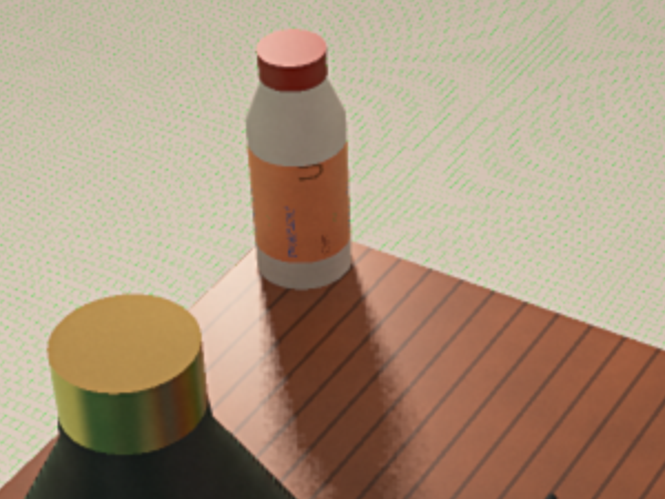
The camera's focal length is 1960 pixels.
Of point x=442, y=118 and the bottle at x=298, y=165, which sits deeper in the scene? point x=442, y=118
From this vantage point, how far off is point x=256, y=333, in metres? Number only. 0.869
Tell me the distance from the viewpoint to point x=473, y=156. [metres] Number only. 2.242
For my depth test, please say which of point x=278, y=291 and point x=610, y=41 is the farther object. point x=610, y=41
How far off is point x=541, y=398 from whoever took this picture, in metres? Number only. 0.827
